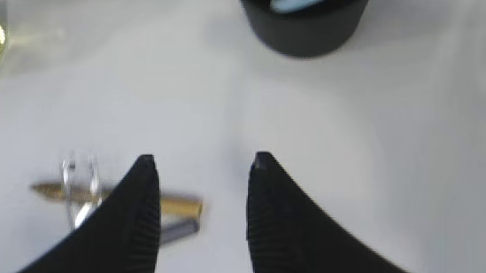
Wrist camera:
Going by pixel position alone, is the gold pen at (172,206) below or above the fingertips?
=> Below
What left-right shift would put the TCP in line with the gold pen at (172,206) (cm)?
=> Left by 1.7cm
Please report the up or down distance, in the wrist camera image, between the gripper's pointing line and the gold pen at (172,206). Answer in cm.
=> Down by 13.2cm
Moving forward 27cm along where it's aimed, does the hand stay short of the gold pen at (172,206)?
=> Nope
